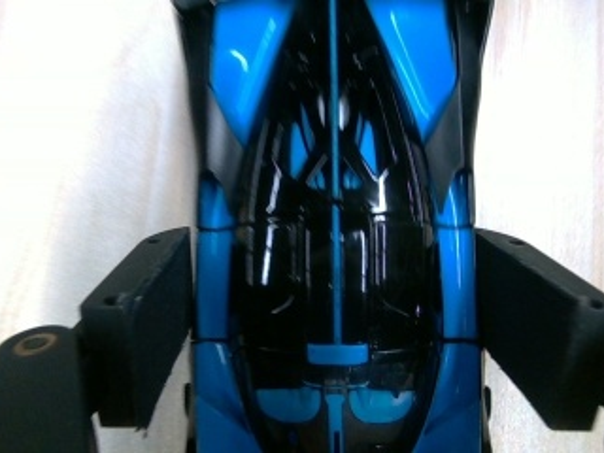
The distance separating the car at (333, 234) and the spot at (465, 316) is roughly 3.1 cm.
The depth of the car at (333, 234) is 7.5 cm.
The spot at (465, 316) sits 7.9 cm from the camera.
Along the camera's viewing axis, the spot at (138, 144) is 11.8 cm out.
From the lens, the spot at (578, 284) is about 6.7 cm away.
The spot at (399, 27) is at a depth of 7.8 cm.
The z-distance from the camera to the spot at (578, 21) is 11.8 cm.
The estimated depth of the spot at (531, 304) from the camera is 7.1 cm.
